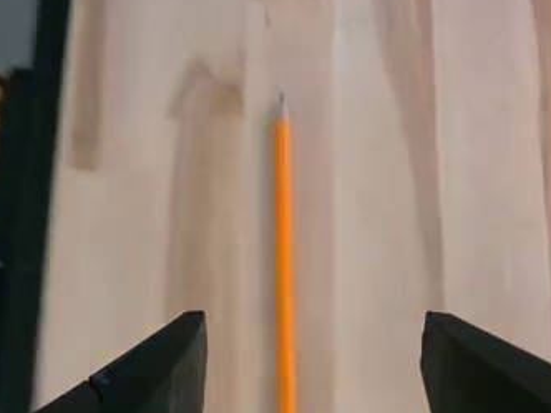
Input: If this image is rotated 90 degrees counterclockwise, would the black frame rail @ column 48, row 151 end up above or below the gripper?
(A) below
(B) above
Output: A
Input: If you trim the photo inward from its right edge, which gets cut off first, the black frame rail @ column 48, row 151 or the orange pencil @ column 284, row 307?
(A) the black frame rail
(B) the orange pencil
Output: B
